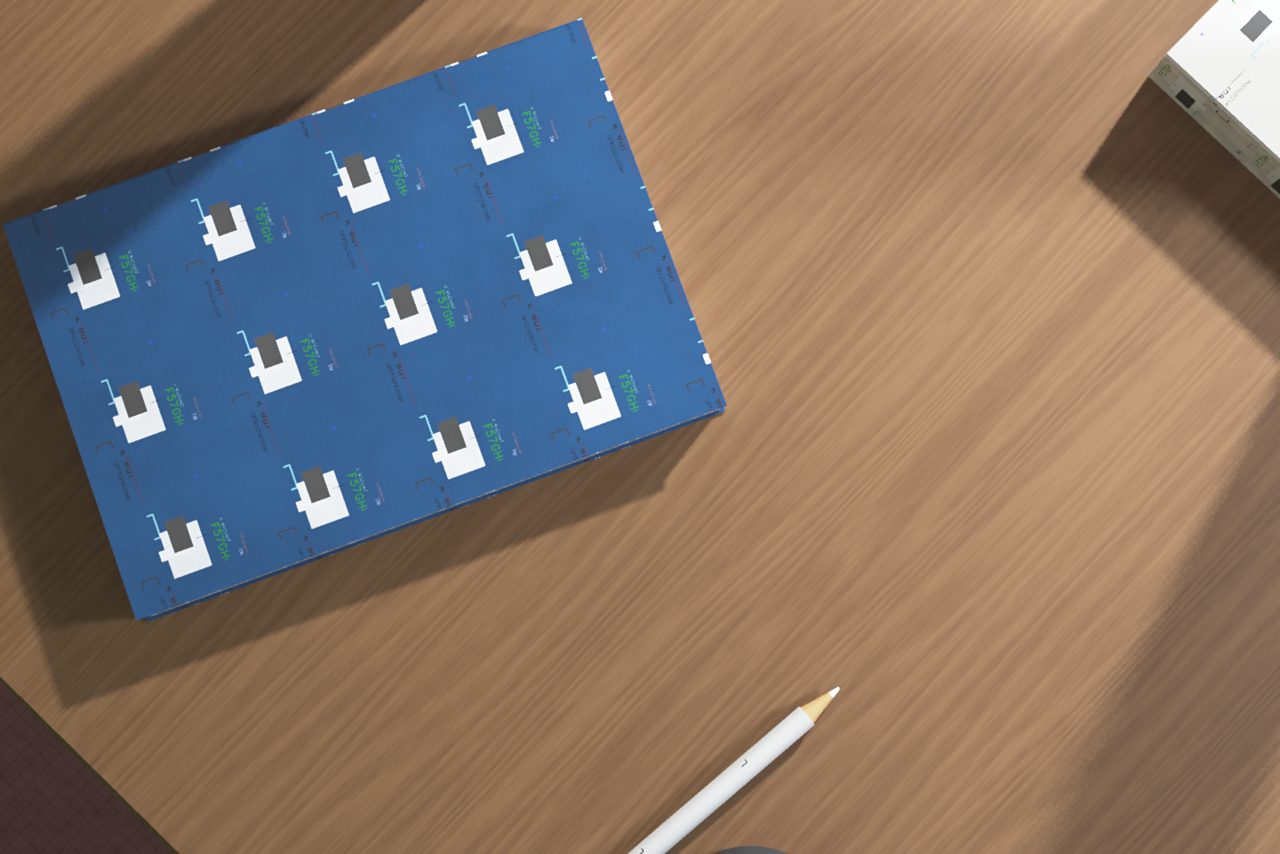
Find the depth of the point at <323, 348>. 81 cm.
what's the real distance the book at <362, 320> to the point at <70, 695> 19 cm.
How far away from the viewer does the point at <30, 246> sit? 82 cm.
Please verify whether the lens is less than 100 cm from the point at <409, 552>. Yes.
